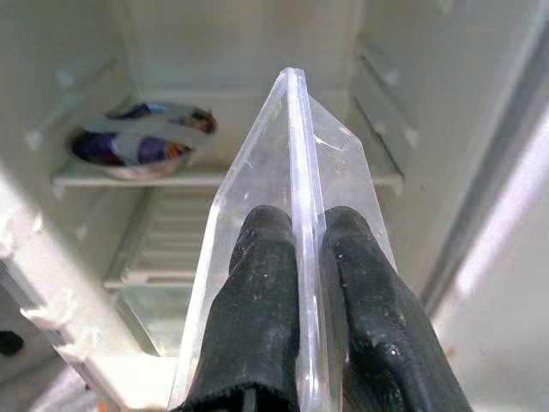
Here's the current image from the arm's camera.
Checking the spot at pixel 162,350 against the spot at pixel 29,289, the farther from the camera turns out to be the spot at pixel 162,350.
The spot at pixel 503,176 and the spot at pixel 101,207 are 45.2 centimeters apart.
Judging by eye, the spot at pixel 503,176 is 22.3 centimeters from the camera.
